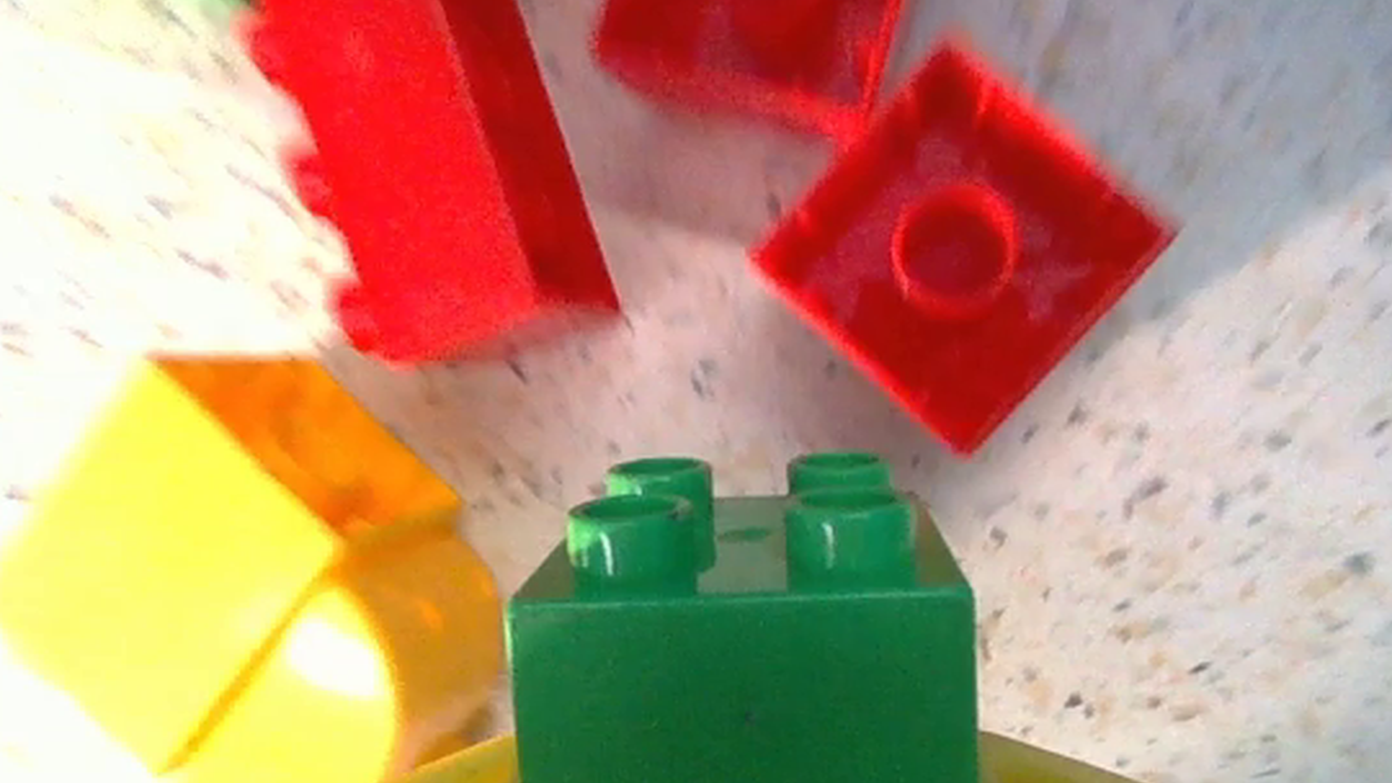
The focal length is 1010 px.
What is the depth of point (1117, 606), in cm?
12.6
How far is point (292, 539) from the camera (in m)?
0.108
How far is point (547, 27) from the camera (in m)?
0.134
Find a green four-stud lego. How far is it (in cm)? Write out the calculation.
Location: (741, 670)
Edges: (519, 746), (975, 734)
Size in the image = √((975 − 519)² + (746 − 734)²) = 456 px
Physical size ≈ 3.1 cm
Depth = focal length × physical size ÷ size in the image = 1010 × 3.1 ÷ 456 = 6.9 cm
